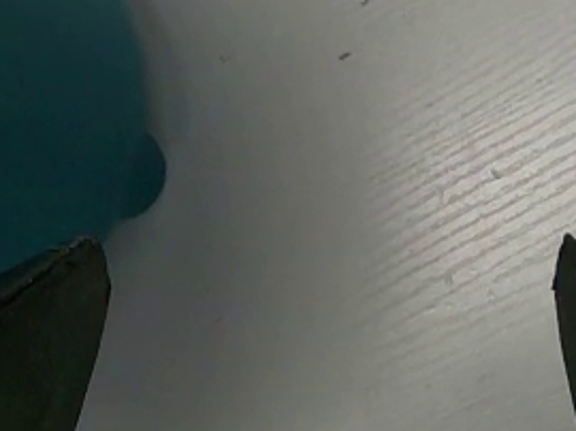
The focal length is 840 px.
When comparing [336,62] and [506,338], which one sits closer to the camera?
[506,338]

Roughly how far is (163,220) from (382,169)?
9.1 cm

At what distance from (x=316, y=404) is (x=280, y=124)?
104mm

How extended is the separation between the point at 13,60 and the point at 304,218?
118 millimetres

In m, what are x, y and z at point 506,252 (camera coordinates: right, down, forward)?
(0.075, 0.013, 0.281)

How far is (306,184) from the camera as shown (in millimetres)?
313

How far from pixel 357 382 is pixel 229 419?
2.03 inches

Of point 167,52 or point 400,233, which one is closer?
point 400,233

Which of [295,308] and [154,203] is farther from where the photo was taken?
[154,203]

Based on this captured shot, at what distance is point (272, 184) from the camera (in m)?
0.318

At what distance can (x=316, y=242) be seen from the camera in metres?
0.309

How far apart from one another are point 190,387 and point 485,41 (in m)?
0.168

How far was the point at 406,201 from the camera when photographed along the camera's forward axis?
29.7 centimetres

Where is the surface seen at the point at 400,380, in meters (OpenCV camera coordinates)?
(0.039, 0.057, 0.291)

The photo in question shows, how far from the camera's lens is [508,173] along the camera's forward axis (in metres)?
0.284

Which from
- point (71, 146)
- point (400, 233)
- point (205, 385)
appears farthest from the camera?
point (205, 385)

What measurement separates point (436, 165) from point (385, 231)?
0.030 meters

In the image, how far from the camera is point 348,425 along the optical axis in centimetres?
29.6

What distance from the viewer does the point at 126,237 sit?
0.340 m

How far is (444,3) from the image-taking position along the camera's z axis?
0.299 metres

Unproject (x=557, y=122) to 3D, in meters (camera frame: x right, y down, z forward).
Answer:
(0.093, -0.032, 0.279)

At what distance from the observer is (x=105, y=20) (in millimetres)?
296

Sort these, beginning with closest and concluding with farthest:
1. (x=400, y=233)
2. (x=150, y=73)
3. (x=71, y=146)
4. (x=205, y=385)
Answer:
(x=71, y=146), (x=400, y=233), (x=205, y=385), (x=150, y=73)
